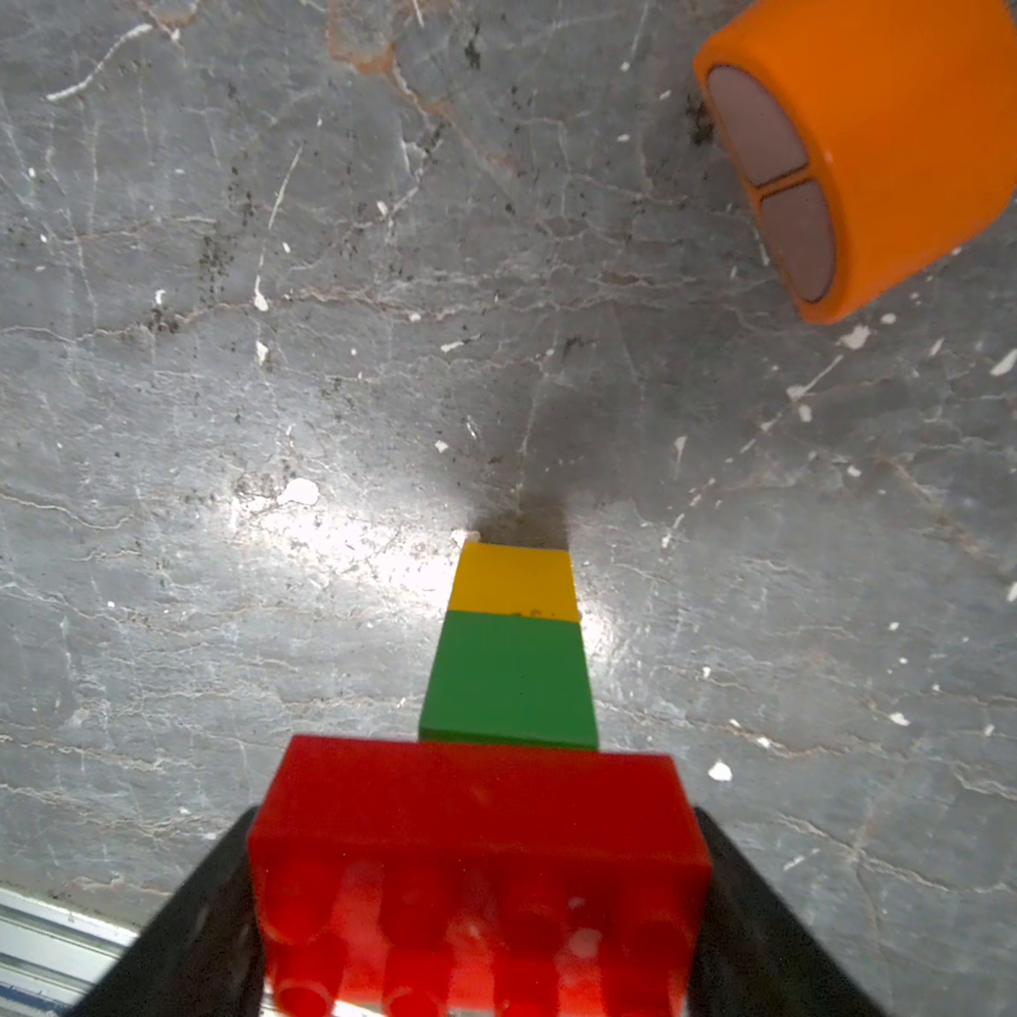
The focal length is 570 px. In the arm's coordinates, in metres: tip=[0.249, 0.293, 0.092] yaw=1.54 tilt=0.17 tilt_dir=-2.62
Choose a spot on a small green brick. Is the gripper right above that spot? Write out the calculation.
Small green brick: pixel (507, 693)
Where the gripper would land: (483, 835)
Offset right in the picture ≈ 0.003 m
Offset up in the picture ≈ 0.012 m
Picture right, in the arm's axes = (cos(yaw), sin(yaw)) = (cos(1.54), sin(1.54)) = (0.031, 1.000)
Picture up, in the arm's axes = (-sin(yaw), cos(yaw)) = (-1.000, 0.031)
Move = offset right · picture right + offset up · picture up = 0.003 · (0.031, 1.000) + 0.012 · (-1.000, 0.031) = (-0.012, 0.003) m
New position = tip + move = (0.249, 0.293) + (-0.012, 0.003) = (0.237, 0.296) m
Distance to move = √((-0.012)² + 0.003²) = 0.012 m
Lined up (within 0.02 m)? 0.012 < 0.02, so yes
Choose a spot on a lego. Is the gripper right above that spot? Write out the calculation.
Lego: pixel (468, 877)
Where the gripper would land: (483, 835)
Offset right in the picture ≈ -0.001 m
Offset up in the picture ≈ 0.009 m (as if seen from straight overhead; perspective puts the point's pixel below the landing spot)
Picture right, in the arm's axes = (cos(yaw), sin(yaw)) = (cos(1.54), sin(1.54)) = (0.031, 1.000)
Picture up, in the arm's axes = (-sin(yaw), cos(yaw)) = (-1.000, 0.031)
Move = offset right · picture right + offset up · picture up = -0.001 · (0.031, 1.000) + 0.009 · (-1.000, 0.031) = (-0.009, -0.001) m
New position = tip + move = (0.249, 0.293) + (-0.009, -0.001) = (0.240, 0.292) m
Distance to move = √((-0.009)² + (-0.001)²) = 0.009 m
Lined up (within 0.02 m)? 0.009 < 0.02, so yes
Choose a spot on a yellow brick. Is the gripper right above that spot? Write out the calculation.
Yellow brick: pixel (507, 580)
Where the gripper would land: (483, 835)
Offset right in the picture ≈ 0.001 m
Offset up in the picture ≈ 0.015 m
Picture right, in the arm's axes = (cos(yaw), sin(yaw)) = (cos(1.54), sin(1.54)) = (0.031, 1.000)
Picture up, in the arm's axes = (-sin(yaw), cos(yaw)) = (-1.000, 0.031)
Move = offset right · picture right + offset up · picture up = 0.001 · (0.031, 1.000) + 0.015 · (-1.000, 0.031) = (-0.015, 0.001) m
New position = tip + move = (0.249, 0.293) + (-0.015, 0.001) = (0.234, 0.294) m
Distance to move = √((-0.015)² + 0.001²) = 0.015 m
Lined up (within 0.02 m)? 0.015 < 0.02, so yes
